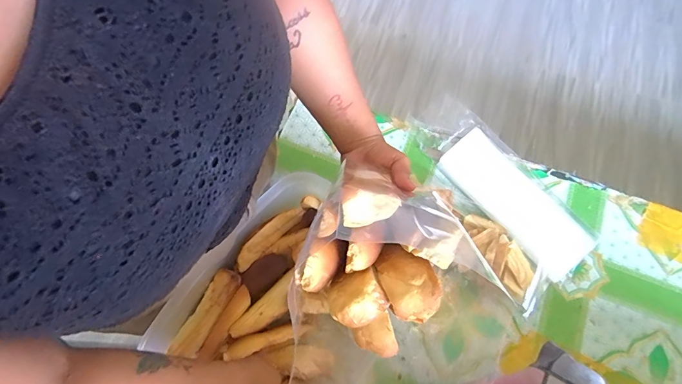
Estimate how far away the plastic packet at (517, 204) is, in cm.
66.6
